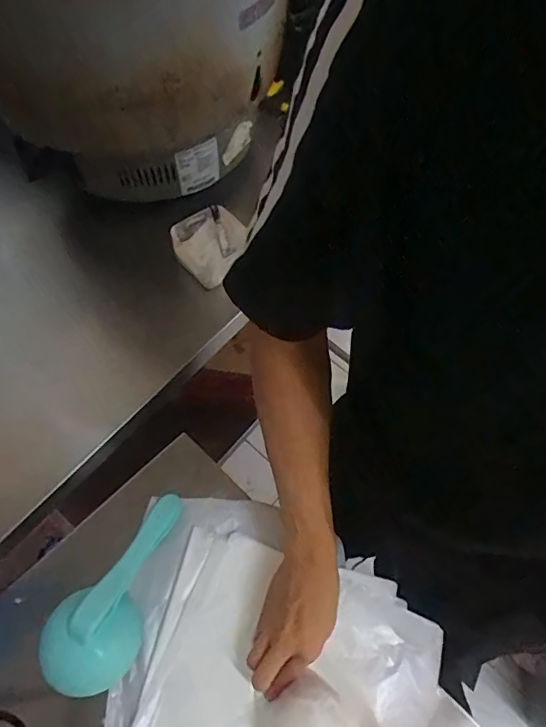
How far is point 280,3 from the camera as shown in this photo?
23.44 inches

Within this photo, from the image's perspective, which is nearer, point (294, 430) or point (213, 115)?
point (294, 430)

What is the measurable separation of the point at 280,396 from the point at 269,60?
1.538ft

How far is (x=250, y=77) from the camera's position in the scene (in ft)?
2.00

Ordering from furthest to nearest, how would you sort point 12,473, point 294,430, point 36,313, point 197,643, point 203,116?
point 12,473
point 36,313
point 203,116
point 197,643
point 294,430

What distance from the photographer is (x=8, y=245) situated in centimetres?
101.8

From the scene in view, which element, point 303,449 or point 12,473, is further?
point 12,473

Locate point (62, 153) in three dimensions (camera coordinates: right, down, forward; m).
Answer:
(-0.314, -0.312, 0.716)

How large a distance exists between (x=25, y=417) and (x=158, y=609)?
543 mm

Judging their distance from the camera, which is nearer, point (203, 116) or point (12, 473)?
point (203, 116)

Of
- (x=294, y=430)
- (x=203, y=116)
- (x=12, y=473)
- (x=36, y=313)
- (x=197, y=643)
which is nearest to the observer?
(x=294, y=430)

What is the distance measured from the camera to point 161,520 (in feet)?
1.77

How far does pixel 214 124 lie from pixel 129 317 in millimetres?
394

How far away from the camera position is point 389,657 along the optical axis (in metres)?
0.49

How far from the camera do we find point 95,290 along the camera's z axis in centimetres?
85.5

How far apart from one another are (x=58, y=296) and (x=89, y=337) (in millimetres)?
105

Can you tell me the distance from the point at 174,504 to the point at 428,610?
301 mm

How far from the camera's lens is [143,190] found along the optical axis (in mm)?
725

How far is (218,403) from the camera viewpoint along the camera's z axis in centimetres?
117.7

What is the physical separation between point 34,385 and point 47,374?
2.9cm

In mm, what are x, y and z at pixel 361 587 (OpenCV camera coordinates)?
(97, 247, 529)

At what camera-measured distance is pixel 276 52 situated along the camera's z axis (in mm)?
644

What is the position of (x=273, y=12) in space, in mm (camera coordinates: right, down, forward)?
(0, -426, 586)
